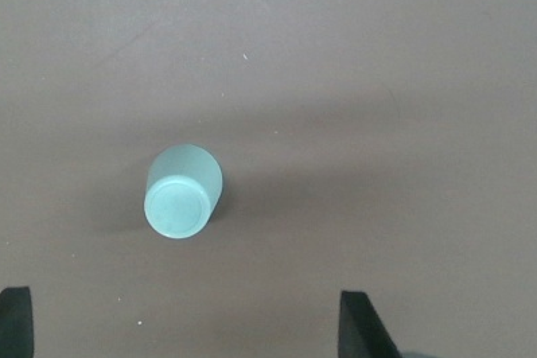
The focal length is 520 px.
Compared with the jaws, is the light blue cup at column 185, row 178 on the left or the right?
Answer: Left
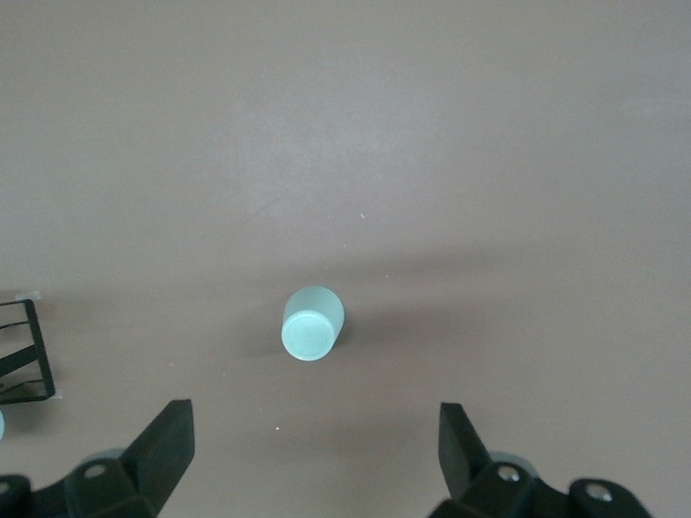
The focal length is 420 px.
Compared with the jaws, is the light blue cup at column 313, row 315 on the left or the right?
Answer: Left
